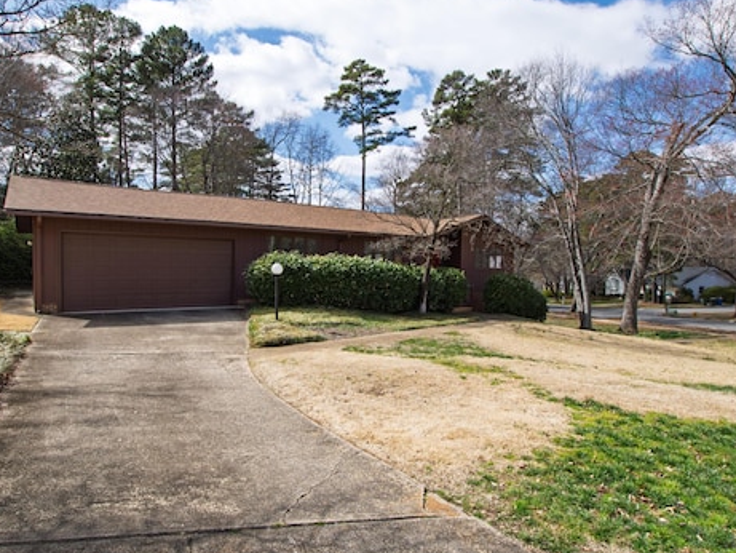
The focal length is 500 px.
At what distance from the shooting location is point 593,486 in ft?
11.7

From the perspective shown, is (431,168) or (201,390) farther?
(431,168)

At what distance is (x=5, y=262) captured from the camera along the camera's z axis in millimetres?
17363

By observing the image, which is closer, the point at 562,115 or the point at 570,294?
the point at 562,115

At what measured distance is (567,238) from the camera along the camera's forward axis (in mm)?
19188

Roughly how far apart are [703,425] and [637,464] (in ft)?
6.03

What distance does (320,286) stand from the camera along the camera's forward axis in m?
13.6

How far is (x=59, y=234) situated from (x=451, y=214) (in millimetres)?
11520

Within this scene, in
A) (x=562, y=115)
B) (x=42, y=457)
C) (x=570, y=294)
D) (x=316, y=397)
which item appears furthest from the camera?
(x=570, y=294)

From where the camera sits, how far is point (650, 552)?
2.77 meters

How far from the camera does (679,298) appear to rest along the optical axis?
153ft

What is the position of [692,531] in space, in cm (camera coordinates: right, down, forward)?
(188, 149, 302)

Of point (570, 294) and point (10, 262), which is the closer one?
point (10, 262)

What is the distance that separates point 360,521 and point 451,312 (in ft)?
46.2

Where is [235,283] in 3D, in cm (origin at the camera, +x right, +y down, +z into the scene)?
(-402, 22, 1476)

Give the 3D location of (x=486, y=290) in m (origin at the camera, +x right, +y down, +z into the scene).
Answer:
(4.32, 0.51, 18.69)

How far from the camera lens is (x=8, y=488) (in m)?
3.03

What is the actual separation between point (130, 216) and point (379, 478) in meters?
11.2

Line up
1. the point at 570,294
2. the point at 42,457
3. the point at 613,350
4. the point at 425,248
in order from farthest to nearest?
the point at 570,294 → the point at 425,248 → the point at 613,350 → the point at 42,457

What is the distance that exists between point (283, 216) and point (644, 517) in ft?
47.6

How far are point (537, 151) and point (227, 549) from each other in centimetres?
1965

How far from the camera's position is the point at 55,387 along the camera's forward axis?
18.4ft

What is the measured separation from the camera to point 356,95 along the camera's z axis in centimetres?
3115
